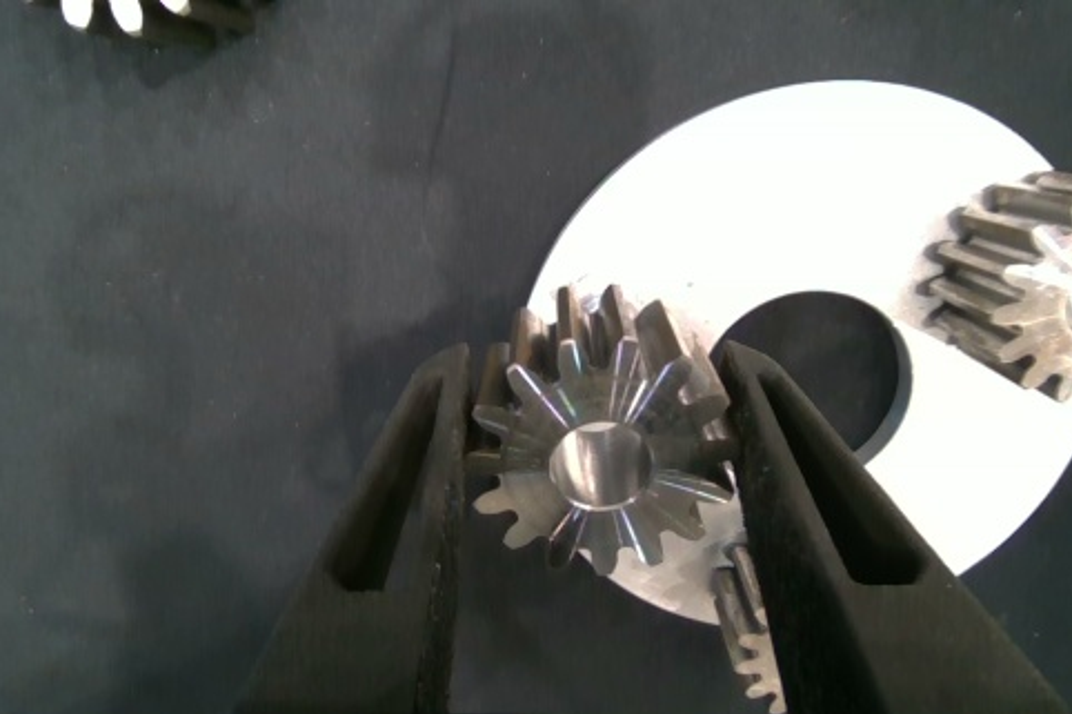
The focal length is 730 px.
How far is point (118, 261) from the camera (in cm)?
17.3
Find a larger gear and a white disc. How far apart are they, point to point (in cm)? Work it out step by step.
Larger gear: pixel (601, 459), depth ≈ 10.8 cm
White disc: pixel (790, 199), depth ≈ 15.5 cm
Offset across the image ≈ 6.9 cm
Depth offset = 15.5 − 10.8 = 4.7 cm
Straight-line distance = √(offset across the image² + depth offset²) = √(6.9² + 4.7²) = 8.3 cm
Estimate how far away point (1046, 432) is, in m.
0.17
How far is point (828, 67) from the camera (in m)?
0.15
